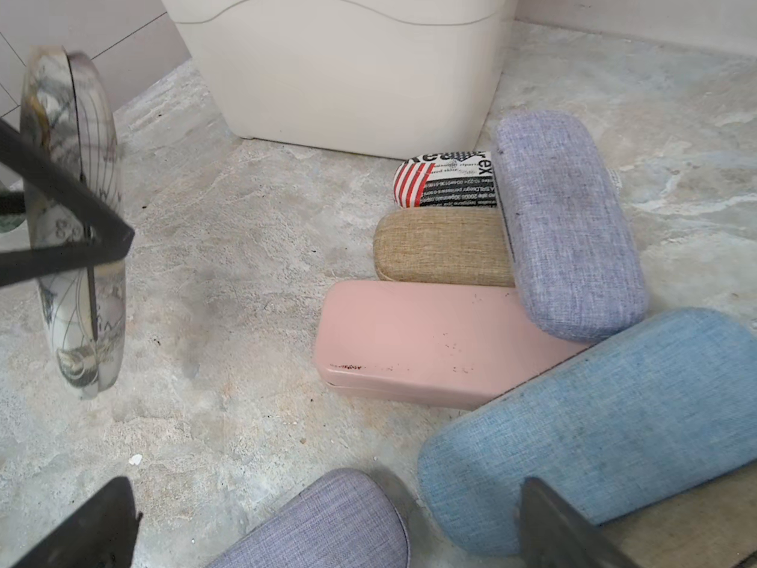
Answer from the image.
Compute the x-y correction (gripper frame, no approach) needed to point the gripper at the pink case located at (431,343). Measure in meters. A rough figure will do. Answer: The gripper should go 0.07m right and 0.06m down.
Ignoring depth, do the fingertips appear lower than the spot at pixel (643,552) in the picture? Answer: No.
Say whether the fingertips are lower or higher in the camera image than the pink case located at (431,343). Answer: The fingertips are lower in the camera image.
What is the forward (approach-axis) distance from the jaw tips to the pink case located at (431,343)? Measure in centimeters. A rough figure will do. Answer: 14cm more.
